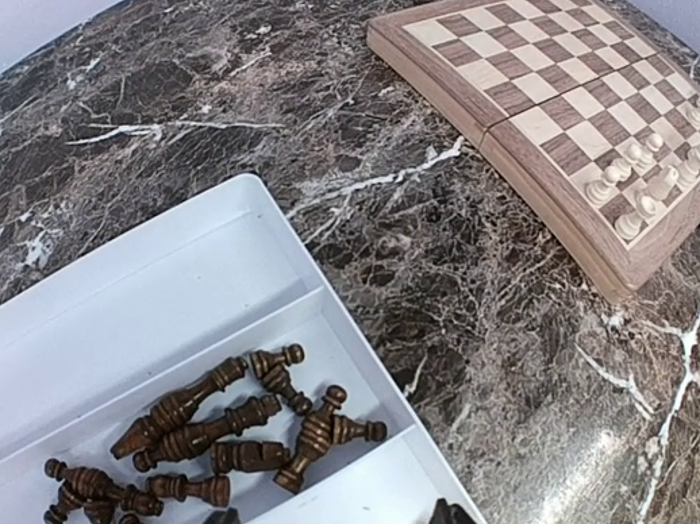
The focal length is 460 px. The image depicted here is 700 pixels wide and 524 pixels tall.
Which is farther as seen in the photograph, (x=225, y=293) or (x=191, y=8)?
(x=191, y=8)

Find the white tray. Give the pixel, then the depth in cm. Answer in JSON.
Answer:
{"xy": [81, 350], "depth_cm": 23.3}

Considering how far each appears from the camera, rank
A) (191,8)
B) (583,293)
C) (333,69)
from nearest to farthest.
(583,293) < (333,69) < (191,8)

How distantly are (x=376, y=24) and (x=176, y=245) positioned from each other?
9.33 inches

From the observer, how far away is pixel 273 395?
0.728 feet

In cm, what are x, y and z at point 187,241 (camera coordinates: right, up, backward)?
(-9.8, 1.3, -26.7)

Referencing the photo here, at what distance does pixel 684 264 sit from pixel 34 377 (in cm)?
45.0

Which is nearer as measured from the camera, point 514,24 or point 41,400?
point 41,400

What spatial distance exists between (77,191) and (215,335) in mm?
154

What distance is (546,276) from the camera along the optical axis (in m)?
0.28

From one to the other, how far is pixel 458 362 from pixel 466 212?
0.328 feet

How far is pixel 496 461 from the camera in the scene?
0.735 ft

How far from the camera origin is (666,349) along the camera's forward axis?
25.9 centimetres

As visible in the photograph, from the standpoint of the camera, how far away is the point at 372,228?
28.4 centimetres

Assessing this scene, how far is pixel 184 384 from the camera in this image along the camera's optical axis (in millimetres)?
231

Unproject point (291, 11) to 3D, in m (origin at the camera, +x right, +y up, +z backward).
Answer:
(-0.052, 0.235, -0.389)

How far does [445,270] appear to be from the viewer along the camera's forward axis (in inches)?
10.77

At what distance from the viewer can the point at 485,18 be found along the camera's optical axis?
0.36 metres
